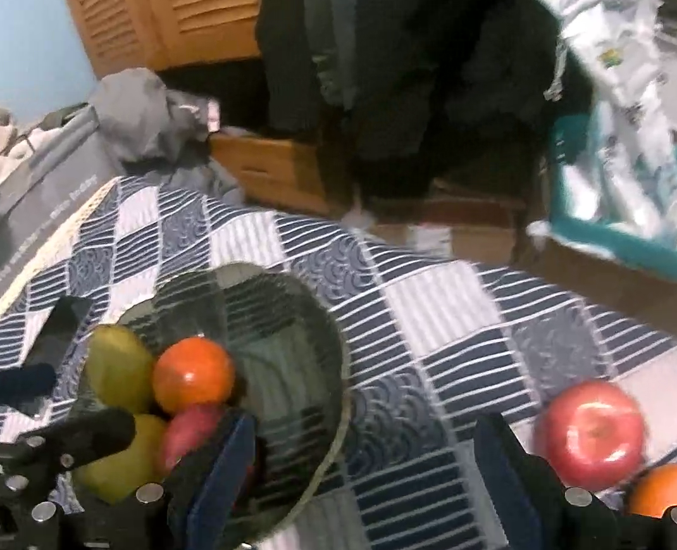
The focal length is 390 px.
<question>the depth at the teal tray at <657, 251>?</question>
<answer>Around 34.3 cm.</answer>
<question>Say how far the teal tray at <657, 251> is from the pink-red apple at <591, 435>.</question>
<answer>Around 30.9 cm.</answer>
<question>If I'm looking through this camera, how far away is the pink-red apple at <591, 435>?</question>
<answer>Around 17.4 cm.</answer>
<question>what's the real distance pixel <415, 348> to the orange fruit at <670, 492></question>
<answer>Around 21.3 cm.</answer>
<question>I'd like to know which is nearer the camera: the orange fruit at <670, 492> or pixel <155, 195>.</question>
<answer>The orange fruit at <670, 492>.</answer>
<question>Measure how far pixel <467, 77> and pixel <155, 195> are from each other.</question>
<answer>Around 46.8 cm.</answer>
